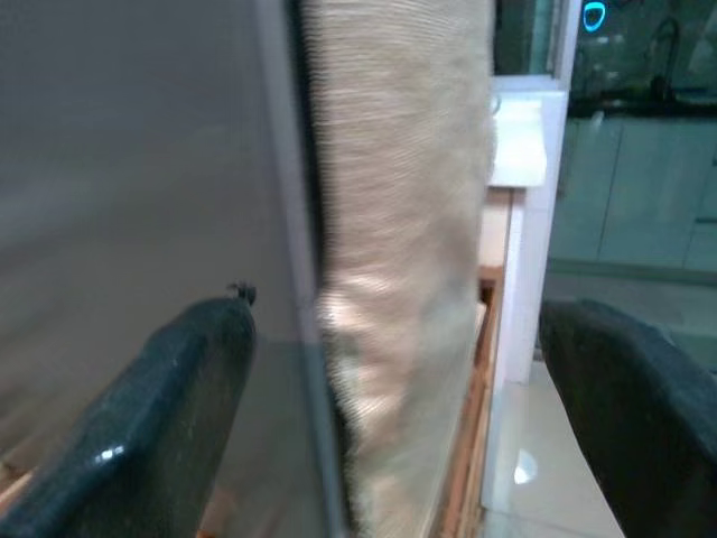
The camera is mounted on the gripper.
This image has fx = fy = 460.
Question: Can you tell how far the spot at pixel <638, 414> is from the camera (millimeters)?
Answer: About 67 mm from the camera.

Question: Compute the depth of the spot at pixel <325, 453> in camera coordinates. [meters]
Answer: It's 0.225 m away.

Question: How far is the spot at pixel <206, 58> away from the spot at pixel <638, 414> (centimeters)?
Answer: Around 15.0 cm.

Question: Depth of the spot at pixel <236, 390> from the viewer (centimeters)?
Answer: The depth is 9.0 cm.

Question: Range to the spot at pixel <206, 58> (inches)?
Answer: 5.8 in, roughly.

